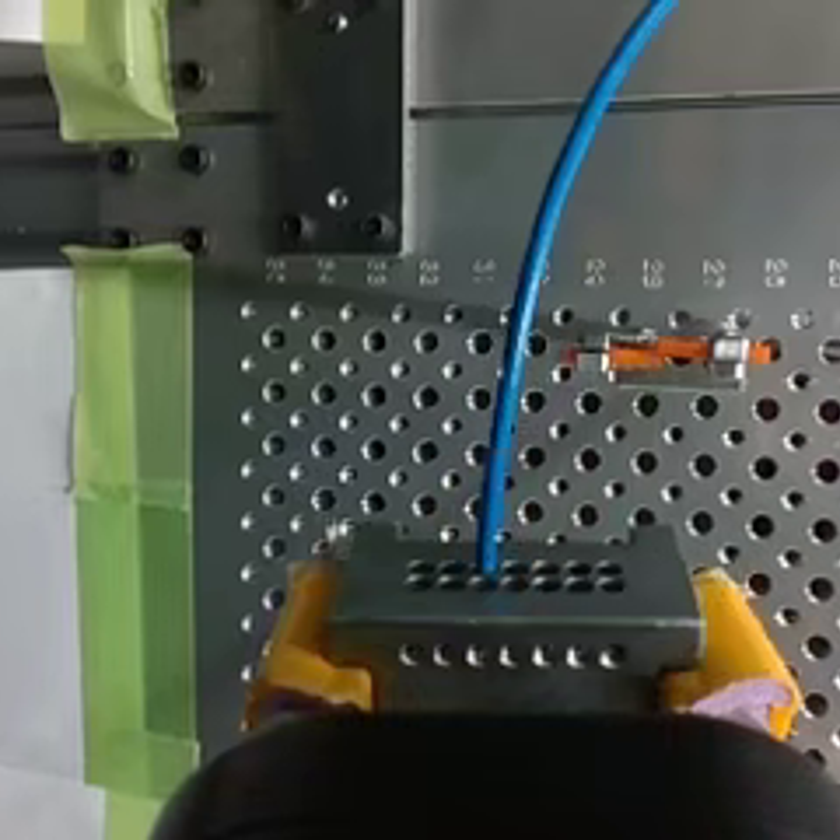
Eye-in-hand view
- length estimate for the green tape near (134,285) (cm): 22
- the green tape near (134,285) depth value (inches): 16
